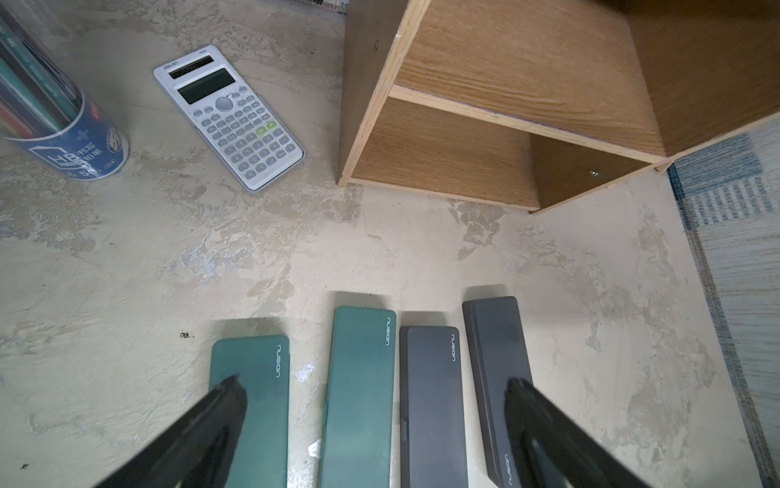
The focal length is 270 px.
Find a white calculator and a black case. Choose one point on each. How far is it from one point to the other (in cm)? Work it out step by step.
White calculator: at (258, 149), depth ≈ 31.2 cm
Black case: at (432, 387), depth ≈ 29.6 cm
Offset in the image plane ≈ 31.3 cm
Depth offset = 31.2 - 29.6 = 1.6 cm
Distance = sqrt(offset in the image plane^2 + depth offset^2) = sqrt(31.3^2 + 1.6^2) = 31.3 cm
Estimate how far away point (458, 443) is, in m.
0.291
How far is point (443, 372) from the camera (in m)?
0.304
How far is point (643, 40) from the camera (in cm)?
30.3
